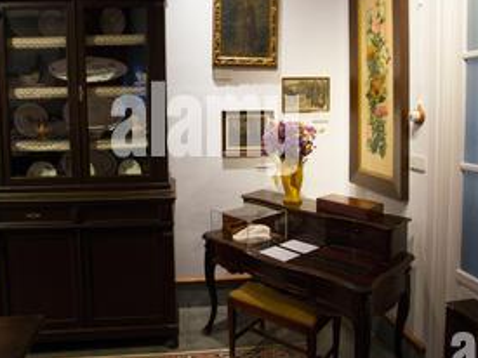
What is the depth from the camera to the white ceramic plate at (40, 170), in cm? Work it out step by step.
Opposite edges: (26, 172), (57, 172)
True size across the line of sight: about 19.4 cm
Size in the image = 57 - 26 = 31 px
Focal length: about 400 px
Depth = focal length * true size / size in the image = 400 * 19.4 / 31 = 250.3 cm
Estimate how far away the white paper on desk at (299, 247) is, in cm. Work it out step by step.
Opposite edges: (280, 246), (318, 248)
True size across the line of sight: about 21.5 cm
Size in the image = sqrt((318 - 280)^2 + (248 - 246)^2) = 38 px
Depth = focal length * true size / size in the image = 400 * 21.5 / 38 = 226.3 cm
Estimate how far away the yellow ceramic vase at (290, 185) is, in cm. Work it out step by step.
Opposite edges: (298, 164), (298, 205)
True size across the line of sight: about 25.4 cm
Size in the image = 205 - 164 = 41 px
Depth = focal length * true size / size in the image = 400 * 25.4 / 41 = 247.8 cm
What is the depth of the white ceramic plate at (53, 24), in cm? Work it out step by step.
Opposite edges: (37, 22), (65, 22)
True size across the line of sight: about 17.2 cm
Size in the image = 65 - 37 = 28 px
Depth = focal length * true size / size in the image = 400 * 17.2 / 28 = 245.7 cm
